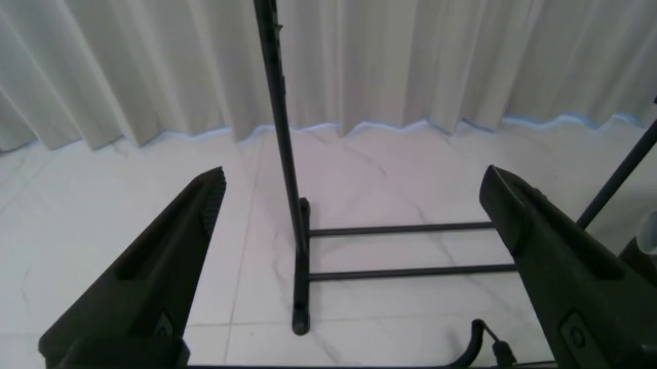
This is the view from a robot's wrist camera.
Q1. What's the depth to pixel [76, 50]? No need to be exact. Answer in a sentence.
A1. Pixel [76, 50] sits 108 centimetres from the camera.

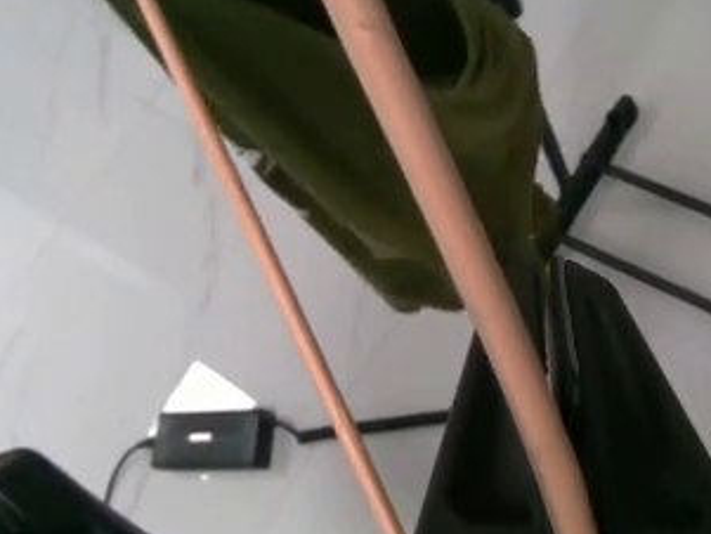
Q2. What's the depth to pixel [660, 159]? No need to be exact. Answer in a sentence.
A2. Pixel [660, 159] sits 121 centimetres from the camera.

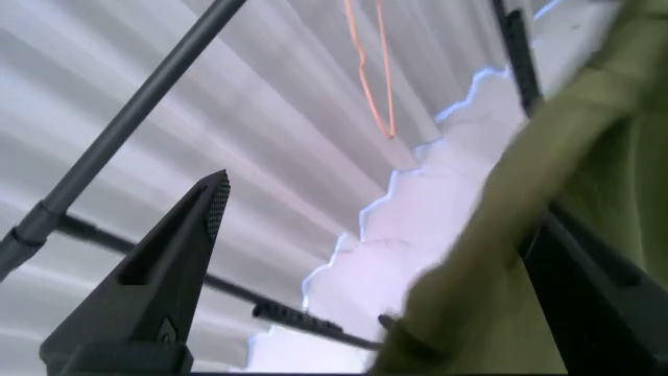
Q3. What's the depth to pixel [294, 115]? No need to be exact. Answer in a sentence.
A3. Pixel [294, 115] sits 116 centimetres from the camera.

